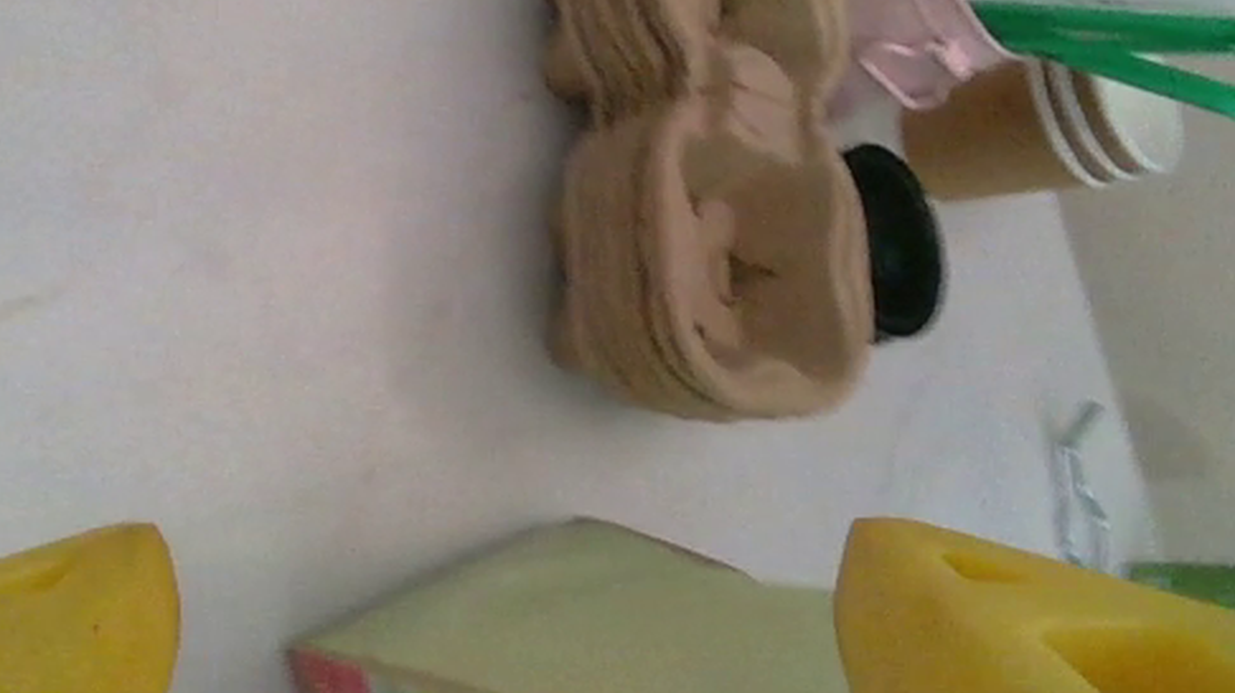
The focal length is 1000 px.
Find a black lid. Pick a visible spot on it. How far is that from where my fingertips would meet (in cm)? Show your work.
Where the fingertips would meet: pixel (506, 573), depth ≈ 9.4 cm
Black lid: pixel (898, 244), depth ≈ 47.6 cm
Ahead = object depth - fingertip depth = 47.6 - 9.4 = 38.2 cm
Right of the fingertips ≈ 19.4 cm
Down from the fingertips ≈ -1.4 cm
Distance = √(ahead² + right² + down²) = √(38.2² + 19.4² + (-1.4)²) = 42.9 cm
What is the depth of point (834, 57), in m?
0.377
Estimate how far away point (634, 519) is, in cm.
37.5
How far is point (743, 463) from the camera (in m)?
0.418
